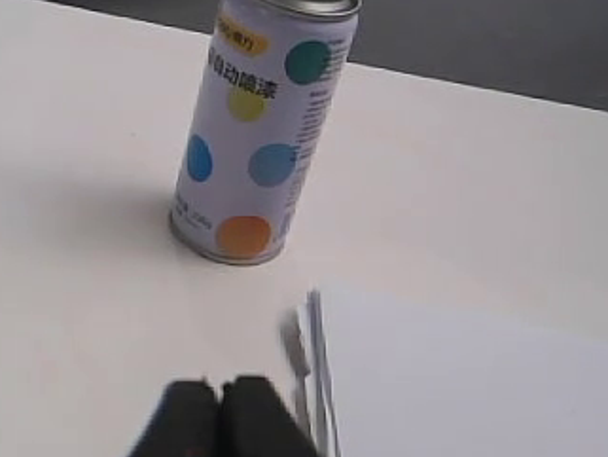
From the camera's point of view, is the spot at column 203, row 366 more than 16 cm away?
yes

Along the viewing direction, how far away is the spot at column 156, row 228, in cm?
45.7 cm

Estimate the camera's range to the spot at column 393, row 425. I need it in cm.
38.2 cm

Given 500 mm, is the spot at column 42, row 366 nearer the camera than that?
yes

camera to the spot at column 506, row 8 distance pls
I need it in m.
1.014 m

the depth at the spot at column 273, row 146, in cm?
41.5 cm

